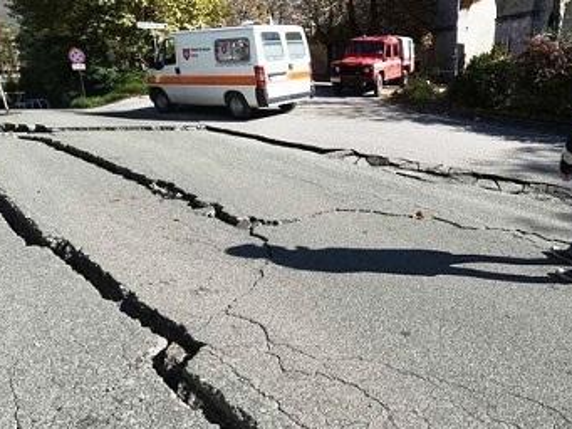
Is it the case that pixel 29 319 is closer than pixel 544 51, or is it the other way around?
pixel 29 319

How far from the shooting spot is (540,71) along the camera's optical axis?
1117cm

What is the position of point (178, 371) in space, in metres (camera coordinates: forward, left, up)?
(3.07, 0.54, -0.82)

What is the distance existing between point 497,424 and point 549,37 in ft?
37.7

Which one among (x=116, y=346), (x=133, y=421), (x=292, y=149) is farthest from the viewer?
(x=292, y=149)

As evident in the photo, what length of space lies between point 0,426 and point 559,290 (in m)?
3.27

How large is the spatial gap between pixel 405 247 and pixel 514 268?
94cm

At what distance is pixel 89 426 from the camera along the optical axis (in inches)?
106

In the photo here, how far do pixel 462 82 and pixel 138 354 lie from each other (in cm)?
1243

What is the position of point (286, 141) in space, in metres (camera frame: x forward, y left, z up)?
(10.23, -0.04, 1.31)

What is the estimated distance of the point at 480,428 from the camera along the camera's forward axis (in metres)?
2.40

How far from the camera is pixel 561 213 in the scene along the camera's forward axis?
547 cm

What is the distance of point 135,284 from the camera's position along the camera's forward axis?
4.17 metres

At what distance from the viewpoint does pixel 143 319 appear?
3689mm

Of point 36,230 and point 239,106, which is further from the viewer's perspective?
point 239,106

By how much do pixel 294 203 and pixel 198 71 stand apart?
32.2 ft

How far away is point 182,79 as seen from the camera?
15.6 meters

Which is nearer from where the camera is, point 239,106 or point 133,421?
point 133,421

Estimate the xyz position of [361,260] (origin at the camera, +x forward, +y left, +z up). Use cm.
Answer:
(439, -60, -36)

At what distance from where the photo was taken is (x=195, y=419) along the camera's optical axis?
2695mm

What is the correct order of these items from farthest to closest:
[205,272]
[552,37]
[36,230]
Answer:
1. [552,37]
2. [36,230]
3. [205,272]

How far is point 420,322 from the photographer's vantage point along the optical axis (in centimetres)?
335

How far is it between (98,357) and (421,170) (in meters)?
5.46
